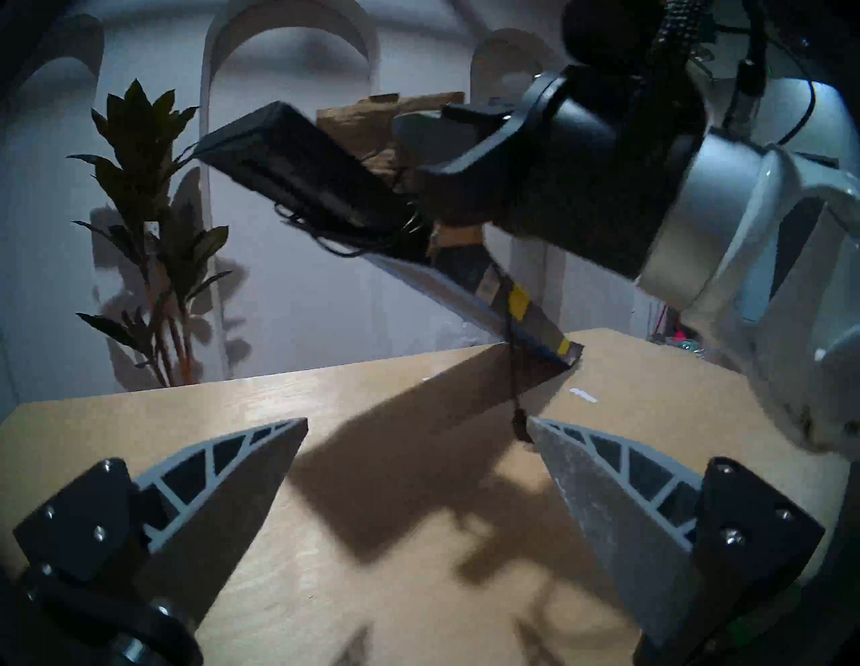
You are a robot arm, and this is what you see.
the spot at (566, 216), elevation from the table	0.226 m.
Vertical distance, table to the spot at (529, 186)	0.238 m.
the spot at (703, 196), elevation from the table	0.235 m.
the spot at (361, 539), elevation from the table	0.000 m.
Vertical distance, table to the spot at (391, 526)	0.000 m.
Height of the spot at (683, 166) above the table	0.244 m.
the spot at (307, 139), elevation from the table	0.256 m.
